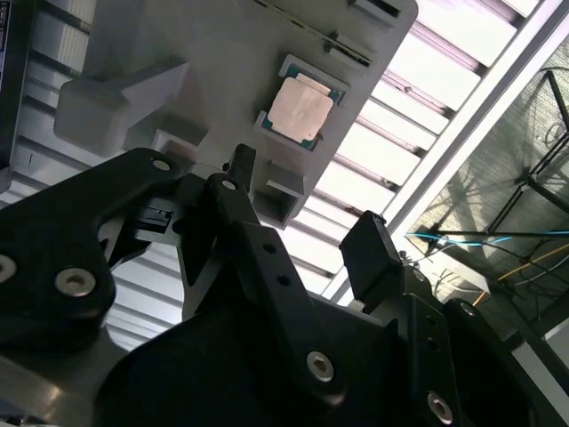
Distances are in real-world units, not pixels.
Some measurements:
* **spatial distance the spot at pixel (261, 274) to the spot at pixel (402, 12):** 237 mm.
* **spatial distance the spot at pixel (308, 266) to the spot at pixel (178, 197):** 292 mm.
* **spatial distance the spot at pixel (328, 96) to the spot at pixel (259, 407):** 254 mm.
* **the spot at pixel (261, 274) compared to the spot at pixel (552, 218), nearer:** The spot at pixel (261, 274).
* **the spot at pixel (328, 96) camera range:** 278 mm.
